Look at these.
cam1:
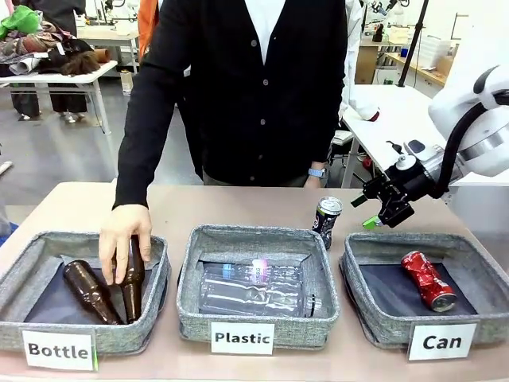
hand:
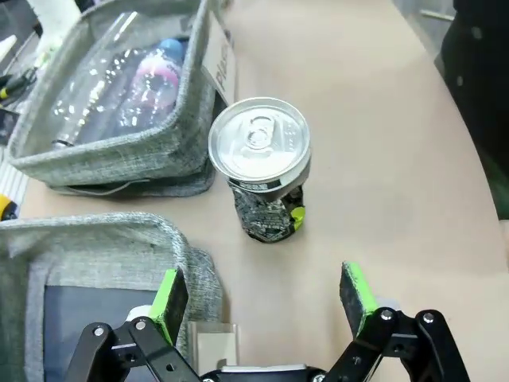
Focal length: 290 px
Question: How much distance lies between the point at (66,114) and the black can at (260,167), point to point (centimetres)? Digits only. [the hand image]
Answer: 24.5

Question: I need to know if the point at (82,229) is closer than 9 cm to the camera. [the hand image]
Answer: no

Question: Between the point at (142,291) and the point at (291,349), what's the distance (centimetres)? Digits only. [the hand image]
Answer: 13.8

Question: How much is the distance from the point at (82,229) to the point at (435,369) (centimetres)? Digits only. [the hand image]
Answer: 24.3

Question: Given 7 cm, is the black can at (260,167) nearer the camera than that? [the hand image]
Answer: no

